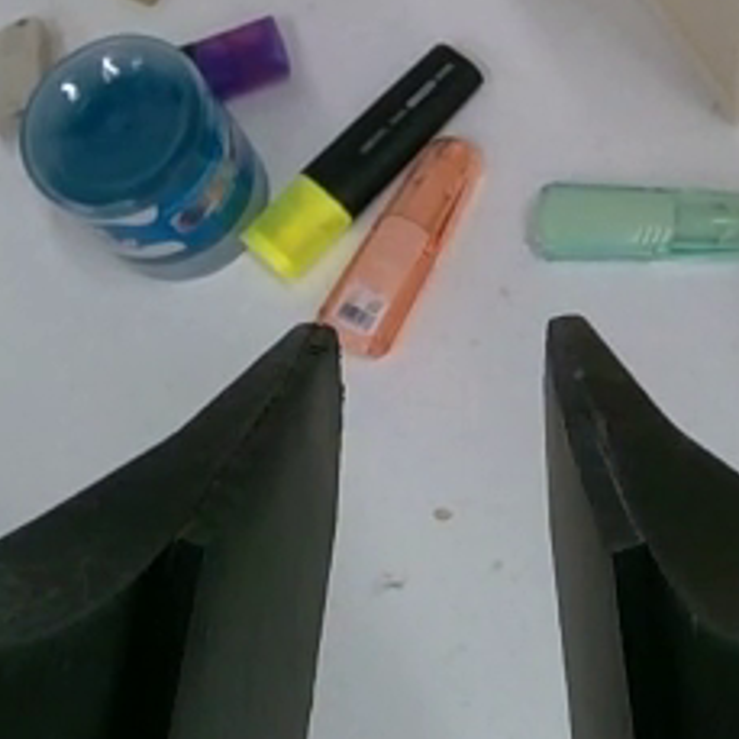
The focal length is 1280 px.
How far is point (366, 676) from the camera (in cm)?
40.0
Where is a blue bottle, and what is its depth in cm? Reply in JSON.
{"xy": [133, 143], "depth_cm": 40.6}
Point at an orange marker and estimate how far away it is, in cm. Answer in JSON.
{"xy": [369, 304], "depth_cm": 43.5}
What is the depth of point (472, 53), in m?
0.485
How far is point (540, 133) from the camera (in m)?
0.467
